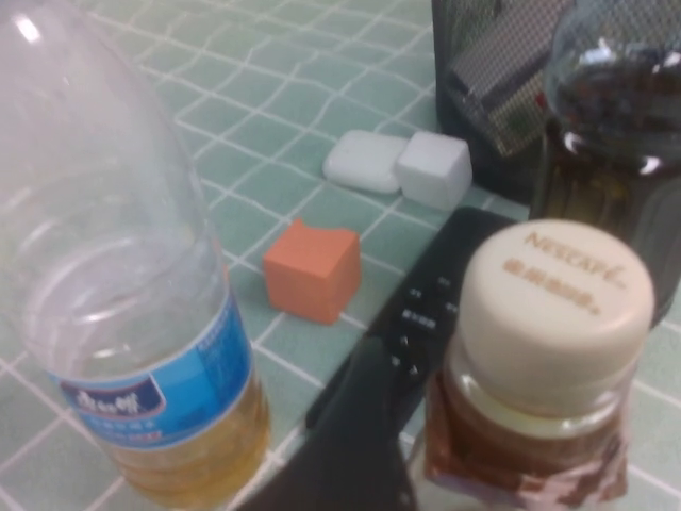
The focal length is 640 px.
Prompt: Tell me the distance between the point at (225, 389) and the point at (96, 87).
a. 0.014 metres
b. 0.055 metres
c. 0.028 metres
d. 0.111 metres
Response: d

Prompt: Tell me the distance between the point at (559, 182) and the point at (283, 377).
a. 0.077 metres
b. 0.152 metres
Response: b

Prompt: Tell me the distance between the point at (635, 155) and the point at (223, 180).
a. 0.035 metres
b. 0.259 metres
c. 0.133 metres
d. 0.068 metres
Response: b

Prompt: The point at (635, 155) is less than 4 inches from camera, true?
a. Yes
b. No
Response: b

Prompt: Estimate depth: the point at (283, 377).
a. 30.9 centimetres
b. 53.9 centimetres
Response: a

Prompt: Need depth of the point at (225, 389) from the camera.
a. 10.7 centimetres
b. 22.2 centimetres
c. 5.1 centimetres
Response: b

